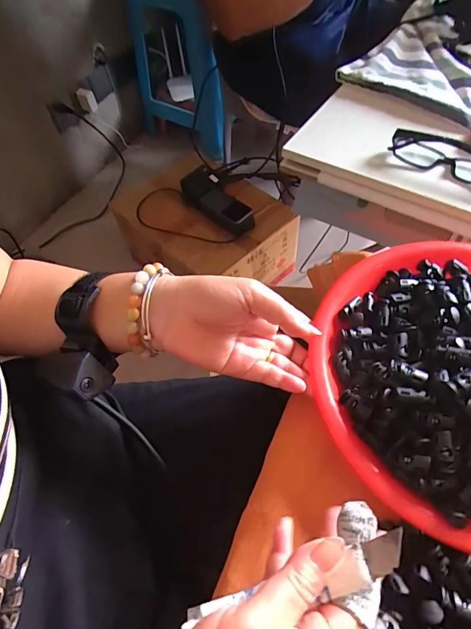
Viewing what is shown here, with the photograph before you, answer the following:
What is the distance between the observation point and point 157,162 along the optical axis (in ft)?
4.391

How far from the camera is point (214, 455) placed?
367mm

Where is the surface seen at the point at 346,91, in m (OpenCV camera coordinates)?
(0.159, -0.319, 0.548)

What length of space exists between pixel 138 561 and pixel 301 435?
169mm

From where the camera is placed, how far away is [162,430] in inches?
14.55

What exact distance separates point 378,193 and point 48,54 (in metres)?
1.020

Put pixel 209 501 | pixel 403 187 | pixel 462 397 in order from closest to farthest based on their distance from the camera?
pixel 462 397, pixel 209 501, pixel 403 187

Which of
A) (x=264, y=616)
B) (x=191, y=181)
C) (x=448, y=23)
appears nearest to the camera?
(x=264, y=616)

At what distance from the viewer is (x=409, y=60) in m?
0.563

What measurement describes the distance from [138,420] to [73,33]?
1.129 metres

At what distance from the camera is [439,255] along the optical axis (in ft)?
1.217

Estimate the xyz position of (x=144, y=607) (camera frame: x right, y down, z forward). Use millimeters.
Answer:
(-72, 229, 301)

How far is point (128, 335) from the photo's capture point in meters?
0.285

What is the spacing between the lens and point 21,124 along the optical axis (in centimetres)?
106.8

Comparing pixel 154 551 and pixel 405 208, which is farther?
pixel 405 208

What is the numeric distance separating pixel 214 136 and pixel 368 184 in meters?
0.870

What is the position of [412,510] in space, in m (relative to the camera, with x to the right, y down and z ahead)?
(0.120, 0.133, 0.260)

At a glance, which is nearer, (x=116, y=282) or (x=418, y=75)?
(x=116, y=282)

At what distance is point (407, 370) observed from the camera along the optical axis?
0.943ft

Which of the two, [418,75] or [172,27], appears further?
[172,27]

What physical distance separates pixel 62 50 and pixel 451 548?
1.304 metres

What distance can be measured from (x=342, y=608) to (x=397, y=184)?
40.1 centimetres

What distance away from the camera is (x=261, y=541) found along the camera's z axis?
0.275 metres
